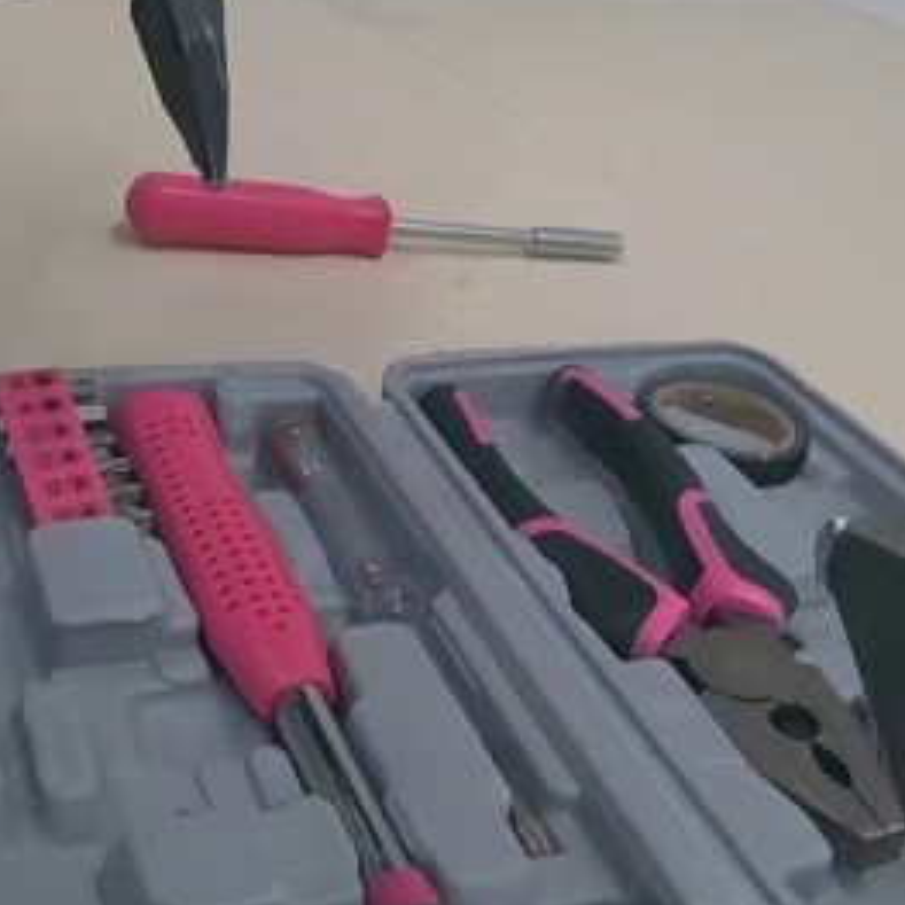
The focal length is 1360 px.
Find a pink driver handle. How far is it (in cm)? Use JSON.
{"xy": [259, 624], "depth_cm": 24.7}
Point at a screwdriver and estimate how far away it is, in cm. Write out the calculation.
Position in the image: (259, 215)
Endpoints: (128, 207), (622, 238)
Size in the image = √((622 − 128)² + (238 − 207)²) = 495 px
True size ≈ 17.2 cm
Distance from the camera = focal length × true size / size in the image = 1360 × 17.2 / 495 = 47.3 cm
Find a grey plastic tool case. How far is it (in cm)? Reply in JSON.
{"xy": [84, 796], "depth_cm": 21.2}
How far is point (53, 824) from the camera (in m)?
0.211
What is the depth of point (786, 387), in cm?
36.0
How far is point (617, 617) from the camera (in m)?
0.269
